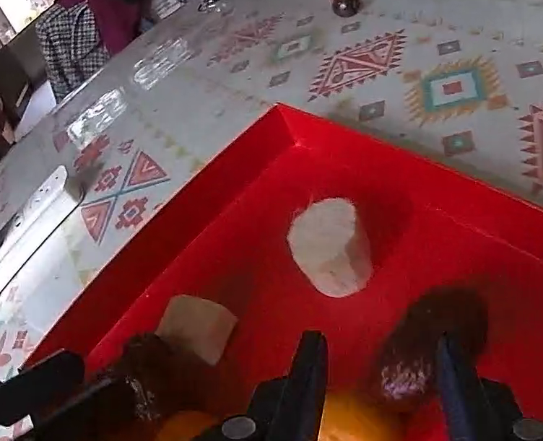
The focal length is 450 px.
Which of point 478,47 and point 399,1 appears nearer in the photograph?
point 478,47

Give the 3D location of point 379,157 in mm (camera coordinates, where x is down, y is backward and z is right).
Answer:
(-32, -216, 53)

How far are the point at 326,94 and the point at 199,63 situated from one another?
0.213 m

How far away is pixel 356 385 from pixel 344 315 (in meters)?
0.034

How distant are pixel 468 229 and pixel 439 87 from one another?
0.128 metres

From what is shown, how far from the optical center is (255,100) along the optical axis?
1.184 ft

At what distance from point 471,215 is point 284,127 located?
13.7cm

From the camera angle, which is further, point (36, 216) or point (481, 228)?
point (36, 216)

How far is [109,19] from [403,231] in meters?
1.021

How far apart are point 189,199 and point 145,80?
0.328 metres

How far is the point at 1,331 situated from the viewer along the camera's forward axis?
33.4 centimetres

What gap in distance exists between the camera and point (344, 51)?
0.357 meters

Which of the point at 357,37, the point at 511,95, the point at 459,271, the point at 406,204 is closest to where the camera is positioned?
the point at 459,271

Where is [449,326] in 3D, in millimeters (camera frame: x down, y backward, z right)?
(38, -144, 62)

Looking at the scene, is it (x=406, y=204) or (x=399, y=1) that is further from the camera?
(x=399, y=1)

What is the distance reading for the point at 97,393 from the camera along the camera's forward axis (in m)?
0.142

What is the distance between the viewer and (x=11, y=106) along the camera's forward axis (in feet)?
12.035

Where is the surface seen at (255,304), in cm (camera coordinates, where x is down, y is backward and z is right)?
(4.2, -22.2, -0.9)

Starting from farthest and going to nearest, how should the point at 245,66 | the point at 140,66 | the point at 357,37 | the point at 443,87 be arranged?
the point at 140,66, the point at 245,66, the point at 357,37, the point at 443,87

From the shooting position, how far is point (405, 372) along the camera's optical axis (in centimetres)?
14.5

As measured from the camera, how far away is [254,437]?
0.078m

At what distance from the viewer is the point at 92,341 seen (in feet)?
0.836

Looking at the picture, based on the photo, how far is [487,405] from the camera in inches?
3.09
